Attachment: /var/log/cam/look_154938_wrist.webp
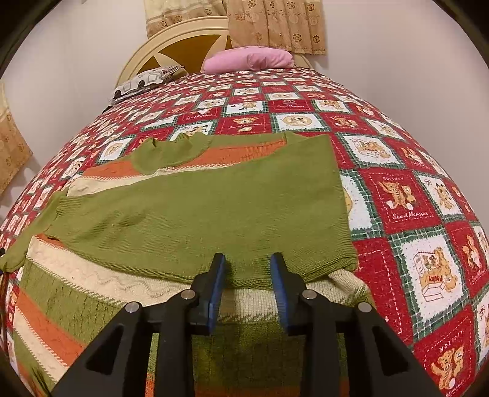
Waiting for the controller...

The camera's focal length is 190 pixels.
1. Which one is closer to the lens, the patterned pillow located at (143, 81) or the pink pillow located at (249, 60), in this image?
The pink pillow.
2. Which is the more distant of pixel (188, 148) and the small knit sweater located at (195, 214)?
Pixel (188, 148).
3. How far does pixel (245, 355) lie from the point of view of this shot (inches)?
Roughly 3.2 inches.
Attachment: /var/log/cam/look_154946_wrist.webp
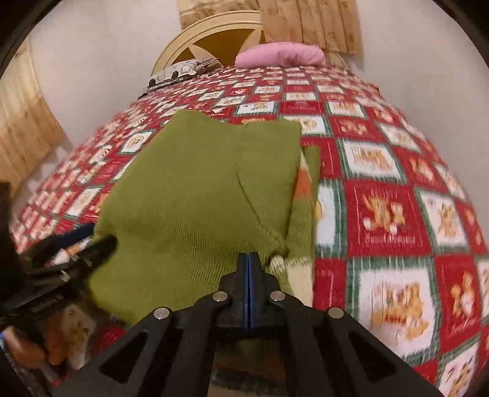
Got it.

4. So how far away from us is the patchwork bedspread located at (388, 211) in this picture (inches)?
Roughly 5.5 inches.
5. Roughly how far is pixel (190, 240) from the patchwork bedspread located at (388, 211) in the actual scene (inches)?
Roughly 6.9 inches.
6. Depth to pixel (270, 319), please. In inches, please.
Roughly 2.5 inches.
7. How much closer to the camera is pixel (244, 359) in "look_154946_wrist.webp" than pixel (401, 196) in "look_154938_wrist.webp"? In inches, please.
2.5 inches.
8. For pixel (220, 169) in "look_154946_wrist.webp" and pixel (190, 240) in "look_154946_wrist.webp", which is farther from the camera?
Pixel (220, 169) in "look_154946_wrist.webp".
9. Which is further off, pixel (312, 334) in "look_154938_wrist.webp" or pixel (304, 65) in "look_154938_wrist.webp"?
Pixel (304, 65) in "look_154938_wrist.webp".
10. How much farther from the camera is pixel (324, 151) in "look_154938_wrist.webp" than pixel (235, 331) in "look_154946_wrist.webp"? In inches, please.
4.7 inches.
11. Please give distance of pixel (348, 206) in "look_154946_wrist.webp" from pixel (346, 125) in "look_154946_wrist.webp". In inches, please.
Roughly 7.5 inches.
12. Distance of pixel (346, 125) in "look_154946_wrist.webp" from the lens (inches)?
Roughly 10.2 inches.
